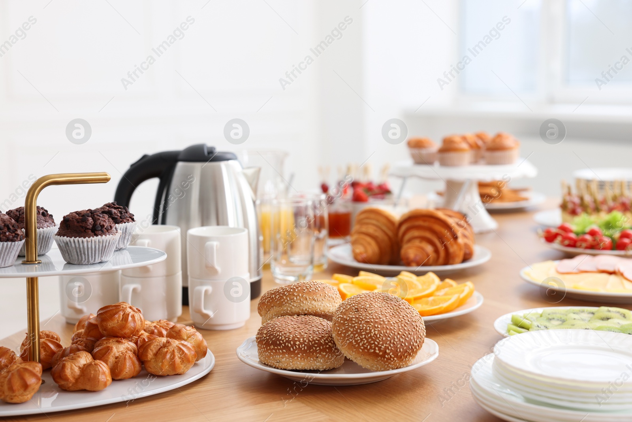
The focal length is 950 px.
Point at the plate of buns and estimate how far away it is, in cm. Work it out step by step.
Position in the image: (335, 336)
Endpoints: (248, 338), (436, 343)
Size in pixels = √((436 - 248)² + (343 - 338)²) = 188 px
Physical size ≈ 19.8 cm
Distance = focal length × physical size / size in pixels = 950 × 19.8 / 188 = 100.1 cm
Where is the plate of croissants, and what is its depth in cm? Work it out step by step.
Position in the image: (410, 242)
Endpoints: (327, 251), (488, 250)
Size in pixels = √((488 - 327)² + (251 - 250)²) = 161 px
Physical size ≈ 24.6 cm
Distance = focal length × physical size / size in pixels = 950 × 24.6 / 161 = 145.2 cm
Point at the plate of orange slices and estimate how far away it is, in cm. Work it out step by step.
Position in the image: (415, 292)
Endpoints: (320, 279), (482, 302)
Size in pixels = √((482 - 320)² + (302 - 279)²) = 164 px
Physical size ≈ 20.9 cm
Distance = focal length × physical size / size in pixels = 950 × 20.9 / 164 = 121.1 cm
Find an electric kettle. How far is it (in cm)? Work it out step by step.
Position in the image: (200, 197)
Endpoints: (141, 158), (260, 241)
Size in pixels = √((260 - 141)² + (241 - 158)²) = 145 px
Physical size ≈ 19.6 cm
Distance = focal length × physical size / size in pixels = 950 × 19.6 / 145 = 128.4 cm
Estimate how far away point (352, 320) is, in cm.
99.0
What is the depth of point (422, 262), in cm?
141.3
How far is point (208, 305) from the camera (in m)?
1.178
